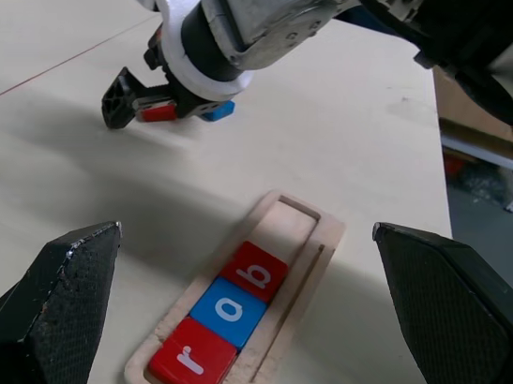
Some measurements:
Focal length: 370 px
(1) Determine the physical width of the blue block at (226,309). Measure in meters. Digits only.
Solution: 0.034
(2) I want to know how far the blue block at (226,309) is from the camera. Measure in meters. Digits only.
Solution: 0.208
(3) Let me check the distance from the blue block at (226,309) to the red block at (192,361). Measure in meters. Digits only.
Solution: 0.036
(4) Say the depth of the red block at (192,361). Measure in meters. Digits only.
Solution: 0.184
